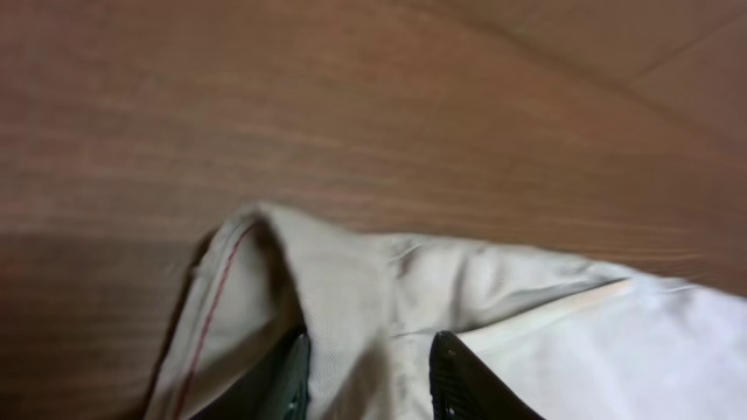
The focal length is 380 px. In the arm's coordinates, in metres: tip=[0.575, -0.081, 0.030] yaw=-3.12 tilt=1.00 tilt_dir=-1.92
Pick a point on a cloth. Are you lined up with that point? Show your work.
Cloth: at (611, 342)
Going straight down, the gripper lands at: (320, 354)
Offset right in the image ≈ 0.166 m
Offset up in the image ≈ 0.013 m
Image right, in the arm's axes = (cos(yaw), sin(yaw)) = (cos(-3.12), sin(-3.12)) = (-1.000, -0.022)
Image up, in the arm's axes = (-sin(yaw), cos(yaw)) = (0.022, -1.000)
Move = offset right × image right + offset up × image up = 0.166 × (-1.000, -0.022) + 0.013 × (0.022, -1.000) = (-0.166, -0.017) m
Target = tip + move = (0.575, -0.081) + (-0.166, -0.017) = (0.409, -0.098) m
Distance to move = √((-0.166)² + (-0.017)²) = 0.167 m
Lined up (within 0.02 m)? 0.167 ≥ 0.02, so no
